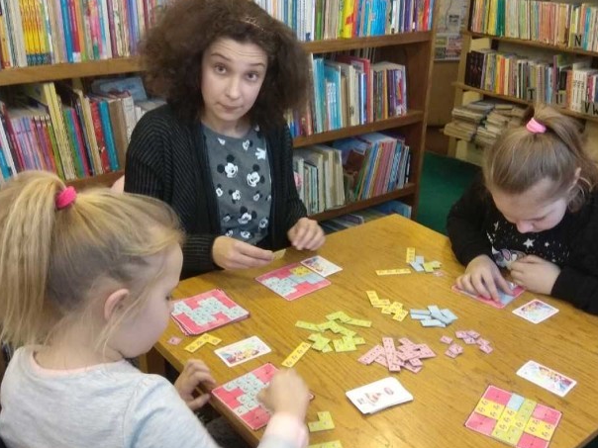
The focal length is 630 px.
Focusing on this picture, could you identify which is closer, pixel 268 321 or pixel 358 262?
pixel 268 321

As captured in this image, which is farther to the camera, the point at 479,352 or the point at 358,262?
the point at 358,262

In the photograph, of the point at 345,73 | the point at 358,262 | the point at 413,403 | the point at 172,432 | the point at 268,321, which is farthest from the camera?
the point at 345,73

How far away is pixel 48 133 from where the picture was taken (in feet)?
7.56

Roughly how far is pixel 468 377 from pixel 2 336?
0.86 meters

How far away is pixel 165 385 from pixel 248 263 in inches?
26.8

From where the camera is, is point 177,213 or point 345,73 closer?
point 177,213

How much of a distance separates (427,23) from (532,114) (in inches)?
76.0

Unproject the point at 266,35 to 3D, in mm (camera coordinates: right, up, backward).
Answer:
(-91, 543, -1849)

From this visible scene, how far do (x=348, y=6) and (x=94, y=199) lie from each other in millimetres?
2337

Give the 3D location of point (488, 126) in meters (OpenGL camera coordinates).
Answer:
(1.45, 0.75, -4.79)

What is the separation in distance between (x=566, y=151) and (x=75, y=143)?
5.61ft

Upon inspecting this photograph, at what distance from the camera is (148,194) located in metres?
1.84

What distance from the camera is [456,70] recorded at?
18.7 ft

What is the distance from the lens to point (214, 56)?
1.79 meters

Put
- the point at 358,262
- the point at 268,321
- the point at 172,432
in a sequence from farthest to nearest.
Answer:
1. the point at 358,262
2. the point at 268,321
3. the point at 172,432

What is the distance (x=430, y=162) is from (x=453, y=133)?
1.29ft

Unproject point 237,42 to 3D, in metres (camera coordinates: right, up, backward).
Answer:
(-0.17, 0.50, -1.78)

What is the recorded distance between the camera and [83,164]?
2425 millimetres

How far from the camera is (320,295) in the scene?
1.56 meters

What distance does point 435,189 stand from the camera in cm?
474

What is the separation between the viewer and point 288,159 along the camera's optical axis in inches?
81.6

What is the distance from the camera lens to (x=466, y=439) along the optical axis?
1.11m
